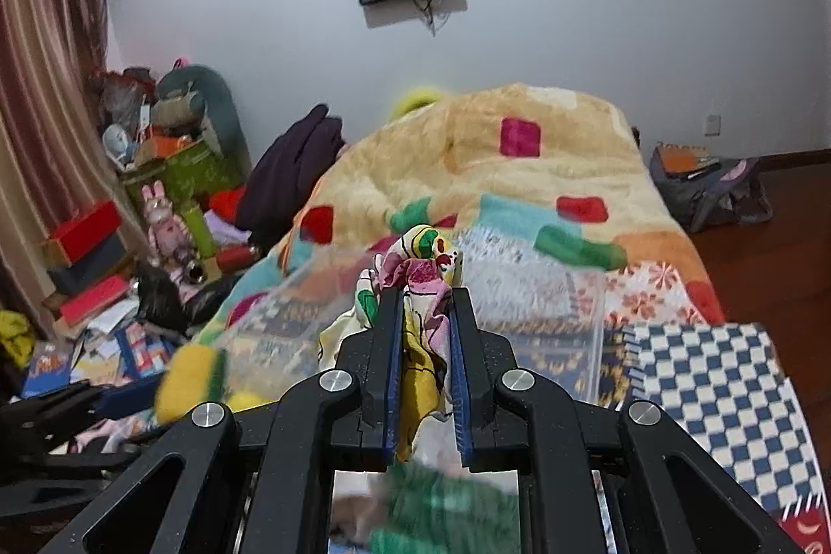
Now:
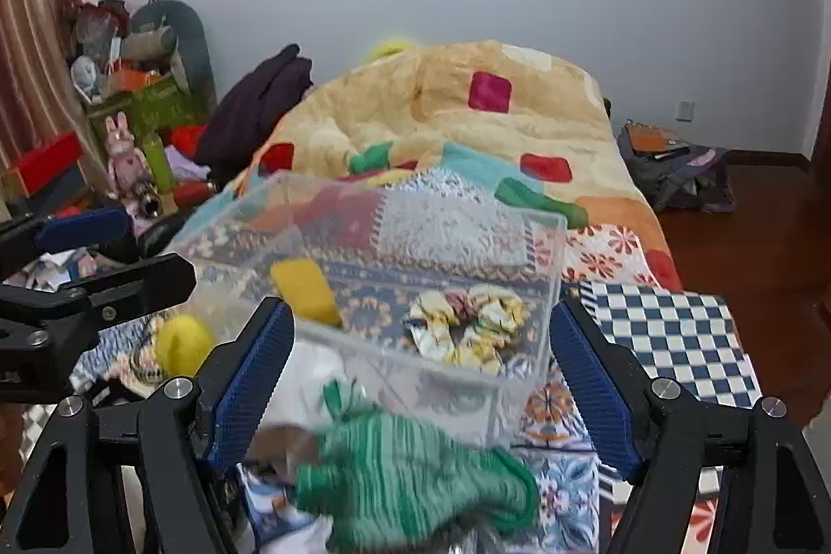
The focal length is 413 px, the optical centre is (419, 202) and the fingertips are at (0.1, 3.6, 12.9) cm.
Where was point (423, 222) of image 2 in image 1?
[468, 281]
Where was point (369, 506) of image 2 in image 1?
out of view
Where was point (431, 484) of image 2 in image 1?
[491, 538]
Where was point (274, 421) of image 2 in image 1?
[343, 492]
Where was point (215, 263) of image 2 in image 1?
[269, 336]
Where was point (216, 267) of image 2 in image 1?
[270, 340]
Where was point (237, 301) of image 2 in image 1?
[297, 375]
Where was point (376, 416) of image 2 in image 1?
[438, 482]
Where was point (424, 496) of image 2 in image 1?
[484, 549]
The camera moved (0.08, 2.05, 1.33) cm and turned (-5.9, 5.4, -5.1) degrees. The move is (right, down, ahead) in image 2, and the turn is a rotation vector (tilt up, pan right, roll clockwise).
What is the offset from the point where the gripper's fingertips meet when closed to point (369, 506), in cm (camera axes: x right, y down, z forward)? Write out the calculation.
Match in image 1: out of view, so can't triangulate
Estimated depth ≈ 11.2 cm
Right of the camera ≈ -1.7 cm
Down from the camera ≈ 10.4 cm
From the fingertips = (right, down, depth) - fingertips = (-1.7, 10.4, 11.2) - (0.1, 3.6, 12.9) = (-1.8, 6.8, -1.7) cm
Between the fingers? no
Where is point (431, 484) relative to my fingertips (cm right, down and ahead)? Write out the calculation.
Match in image 1: (491, 538)
Lens distortion: too large to triangulate
Estimated depth ≈ 12.9 cm
Right of the camera ≈ 0.5 cm
Down from the camera ≈ 10.6 cm
From the fingertips = (right, down, depth) - fingertips = (0.5, 10.6, 12.9) - (0.1, 3.6, 12.9) = (0.4, 7.0, 0.0) cm
Between the fingers? no
